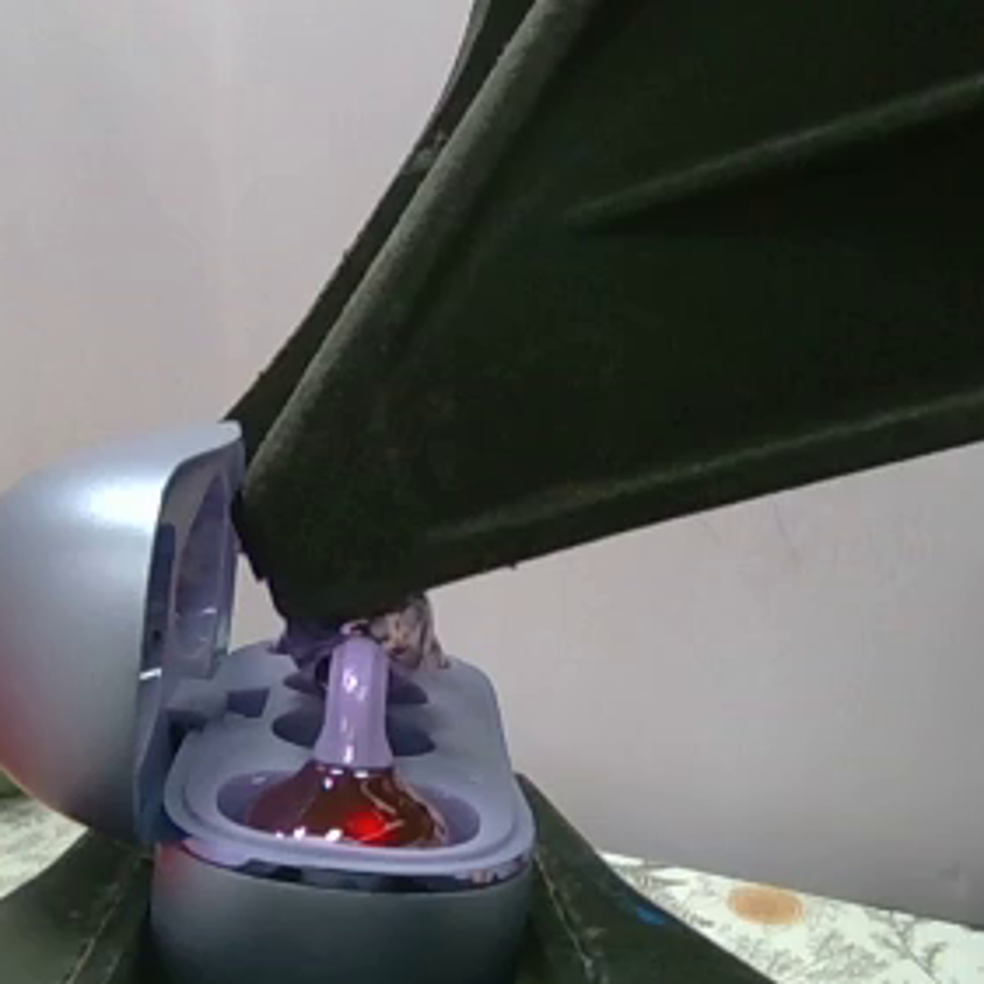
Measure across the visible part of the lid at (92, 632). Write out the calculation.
Physical size ≈ 2.5 cm
Endpoints: (78, 817), (108, 447)
Apparent size = √((108 − 78)² + (817 − 447)²) = 371 px
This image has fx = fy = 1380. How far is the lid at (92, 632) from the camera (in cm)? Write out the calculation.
Distance = focal length × physical size ÷ apparent size = 1380 × 2.5 ÷ 371 = 9.3 cm
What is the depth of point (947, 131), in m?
0.102
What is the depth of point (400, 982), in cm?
8.9
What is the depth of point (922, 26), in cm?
10.1
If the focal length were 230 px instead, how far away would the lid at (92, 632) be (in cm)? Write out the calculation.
Distance = focal length × physical size ÷ apparent size = 230 × 2.5 ÷ 371 = 1.5 cm
